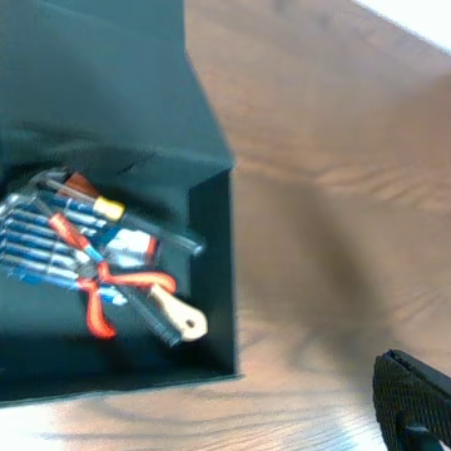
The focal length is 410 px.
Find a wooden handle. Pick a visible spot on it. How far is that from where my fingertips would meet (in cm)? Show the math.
Where the fingertips would meet: at (172, 370), depth: about 9.5 cm
Wooden handle: at (188, 318), depth: about 36.1 cm
Forward = object depth - fingertip depth = 36.1 - 9.5 = 26.6 cm
Right of the fingertips: about 1.2 cm
Down from the fingertips: about 4.8 cm
Total distance = sqrt(forward^2 + right^2 + down^2) = sqrt(26.6^2 + 1.2^2 + 4.8^2) = 27.1 cm
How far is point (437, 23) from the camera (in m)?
0.74
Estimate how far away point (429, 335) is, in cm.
59.3
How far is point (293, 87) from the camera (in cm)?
54.4
